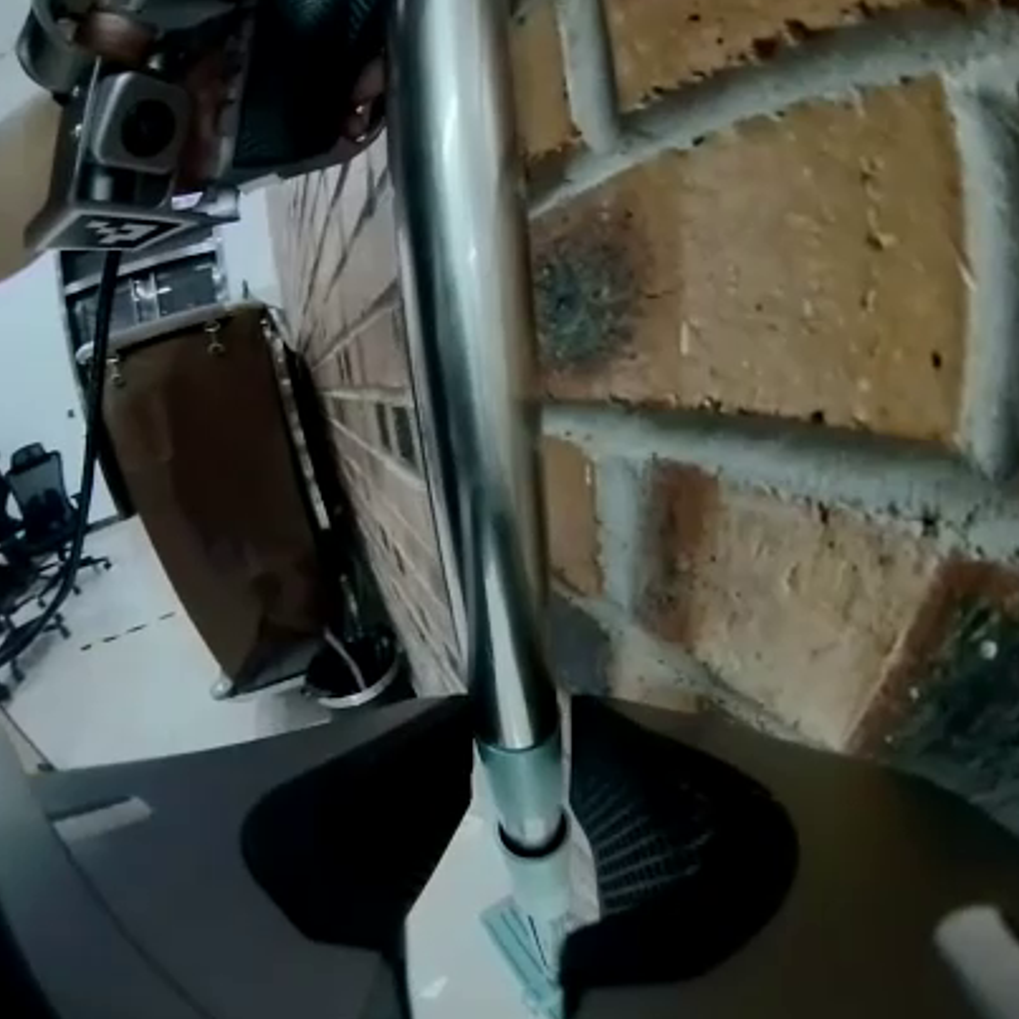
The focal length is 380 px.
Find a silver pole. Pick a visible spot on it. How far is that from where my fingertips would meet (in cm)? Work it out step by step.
Where the fingertips would meet: at (497, 693), depth ≈ 10.7 cm
Silver pole: at (479, 370), depth ≈ 6.3 cm
Ahead = object depth - fingertip depth = 6.3 - 10.7 = -4.4 cm
Right of the fingertips ≈ 0.0 cm
Down from the fingertips ≈ -7.8 cm
Distance = √(ahead² + right² + down²) = √((-4.4)² + 0.0² + (-7.8)²) = 9.0 cm
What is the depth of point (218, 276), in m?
3.064
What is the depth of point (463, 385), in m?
0.064
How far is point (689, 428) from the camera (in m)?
0.070
